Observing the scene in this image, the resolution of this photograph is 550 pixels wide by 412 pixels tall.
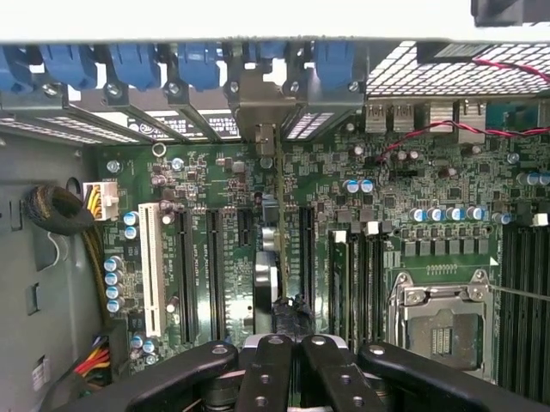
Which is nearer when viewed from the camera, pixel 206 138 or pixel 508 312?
pixel 206 138

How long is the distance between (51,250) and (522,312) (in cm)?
30.9

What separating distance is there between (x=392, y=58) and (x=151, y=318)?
20.0cm

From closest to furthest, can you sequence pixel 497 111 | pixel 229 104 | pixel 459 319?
pixel 229 104 → pixel 497 111 → pixel 459 319

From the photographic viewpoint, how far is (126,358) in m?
0.221

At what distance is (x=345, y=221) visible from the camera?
0.227m

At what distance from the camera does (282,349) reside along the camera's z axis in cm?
10.2

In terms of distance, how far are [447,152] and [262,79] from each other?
168mm

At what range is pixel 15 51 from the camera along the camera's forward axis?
10.1 centimetres

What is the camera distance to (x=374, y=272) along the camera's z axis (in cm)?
23.2

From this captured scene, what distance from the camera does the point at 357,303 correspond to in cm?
23.3

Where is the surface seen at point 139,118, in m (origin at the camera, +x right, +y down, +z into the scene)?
(-0.055, -0.038, 0.137)

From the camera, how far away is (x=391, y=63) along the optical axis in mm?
137

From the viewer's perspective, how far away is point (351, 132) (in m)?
0.224

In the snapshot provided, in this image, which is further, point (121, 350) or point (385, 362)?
point (121, 350)

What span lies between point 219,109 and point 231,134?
76mm

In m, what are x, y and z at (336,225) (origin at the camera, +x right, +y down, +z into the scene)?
(0.042, 0.010, 0.230)

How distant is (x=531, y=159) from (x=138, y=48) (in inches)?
10.16

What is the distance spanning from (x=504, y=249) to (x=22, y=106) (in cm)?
28.3

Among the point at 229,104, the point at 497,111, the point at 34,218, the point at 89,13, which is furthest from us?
the point at 497,111

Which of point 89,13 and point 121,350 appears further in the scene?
point 121,350

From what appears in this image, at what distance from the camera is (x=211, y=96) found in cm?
11.7

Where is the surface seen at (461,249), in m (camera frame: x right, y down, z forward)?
(0.129, 0.027, 0.232)
